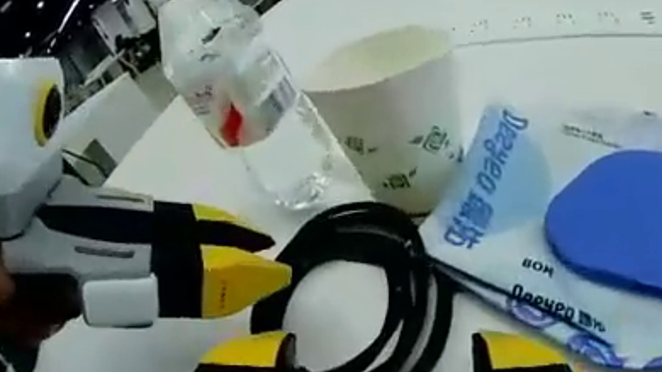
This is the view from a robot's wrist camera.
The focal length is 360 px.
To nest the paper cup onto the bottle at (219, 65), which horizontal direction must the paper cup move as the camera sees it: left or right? left
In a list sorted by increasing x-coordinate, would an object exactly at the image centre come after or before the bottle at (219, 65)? after
